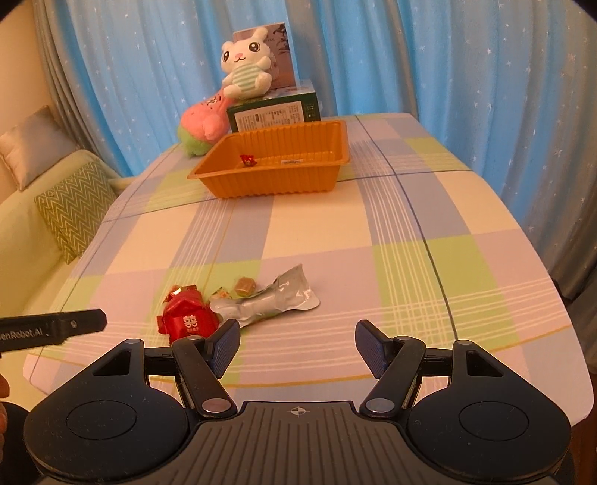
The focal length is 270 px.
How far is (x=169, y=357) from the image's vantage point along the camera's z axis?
0.081 meters

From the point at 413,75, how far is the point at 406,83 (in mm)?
34

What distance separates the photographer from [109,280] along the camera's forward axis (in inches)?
15.28

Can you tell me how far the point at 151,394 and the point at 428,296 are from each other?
28.8cm

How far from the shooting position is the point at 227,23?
664mm

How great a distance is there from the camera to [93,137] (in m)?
1.126

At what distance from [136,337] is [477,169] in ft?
3.336

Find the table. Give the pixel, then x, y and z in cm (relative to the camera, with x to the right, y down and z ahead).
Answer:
(410, 231), at (15.3, -3.5, 35.7)

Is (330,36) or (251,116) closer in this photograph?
(251,116)

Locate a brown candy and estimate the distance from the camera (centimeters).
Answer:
(244,285), 32.2 centimeters

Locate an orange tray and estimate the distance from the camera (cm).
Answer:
(276, 179), 43.2 cm

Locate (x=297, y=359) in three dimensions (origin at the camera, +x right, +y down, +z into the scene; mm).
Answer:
(0, 98, 258)

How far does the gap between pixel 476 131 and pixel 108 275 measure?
102.3cm

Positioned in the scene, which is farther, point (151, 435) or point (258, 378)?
point (258, 378)

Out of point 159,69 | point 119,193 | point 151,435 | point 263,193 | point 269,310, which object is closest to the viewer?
point 151,435

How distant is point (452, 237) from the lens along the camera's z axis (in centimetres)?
33.5

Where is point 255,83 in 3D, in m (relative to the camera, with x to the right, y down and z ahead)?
(-0.093, -0.383, 0.521)

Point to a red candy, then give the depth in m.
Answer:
(247, 160), 0.549 m

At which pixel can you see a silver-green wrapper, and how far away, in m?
[276,300], 0.290 m

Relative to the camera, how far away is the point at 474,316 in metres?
0.248

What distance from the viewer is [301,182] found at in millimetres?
433

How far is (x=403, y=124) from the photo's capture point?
64.3 centimetres
